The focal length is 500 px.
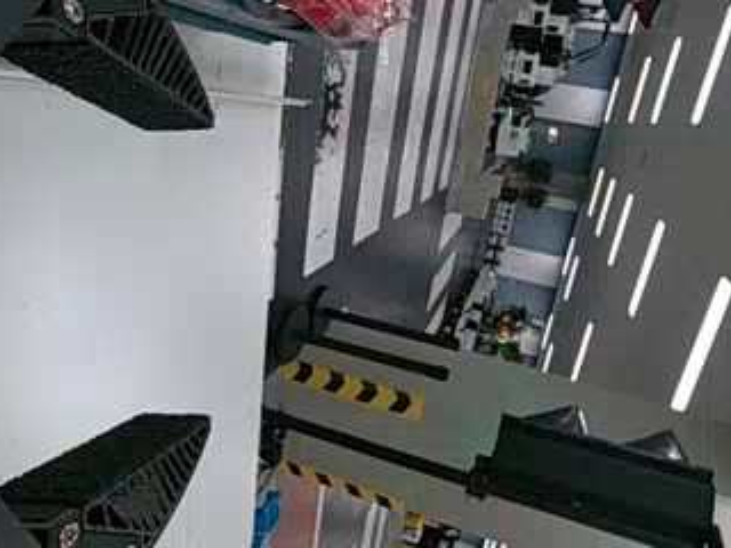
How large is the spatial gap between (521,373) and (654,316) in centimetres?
305.1

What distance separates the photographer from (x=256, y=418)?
796 millimetres

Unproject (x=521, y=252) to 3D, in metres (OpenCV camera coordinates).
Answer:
(4.796, -0.666, 14.843)

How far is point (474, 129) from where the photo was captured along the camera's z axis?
21.985ft

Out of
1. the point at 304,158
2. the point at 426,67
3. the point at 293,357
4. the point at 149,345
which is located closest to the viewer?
the point at 149,345

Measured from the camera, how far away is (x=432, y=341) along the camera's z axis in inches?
114.48

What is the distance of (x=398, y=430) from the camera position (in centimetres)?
266.9

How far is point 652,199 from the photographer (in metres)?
6.52

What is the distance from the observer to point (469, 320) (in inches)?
401.37

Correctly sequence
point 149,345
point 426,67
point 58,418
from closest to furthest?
point 58,418 < point 149,345 < point 426,67

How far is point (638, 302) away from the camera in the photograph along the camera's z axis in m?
5.96

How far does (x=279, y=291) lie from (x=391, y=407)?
84.8 centimetres

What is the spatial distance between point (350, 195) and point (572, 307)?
29.549 feet

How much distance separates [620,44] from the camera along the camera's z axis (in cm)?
1298.5

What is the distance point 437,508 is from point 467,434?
48.6cm

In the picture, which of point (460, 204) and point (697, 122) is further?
point (460, 204)

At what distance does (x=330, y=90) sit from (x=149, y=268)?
2.23 metres

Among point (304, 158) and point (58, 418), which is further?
point (304, 158)

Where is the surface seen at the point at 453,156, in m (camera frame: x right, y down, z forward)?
(1.126, -1.496, 6.219)

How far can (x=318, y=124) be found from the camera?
97.92 inches

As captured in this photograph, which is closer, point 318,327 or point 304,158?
point 304,158

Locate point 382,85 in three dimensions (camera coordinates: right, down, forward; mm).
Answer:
(118, -1228, 3210)

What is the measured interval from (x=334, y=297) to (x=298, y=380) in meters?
0.72
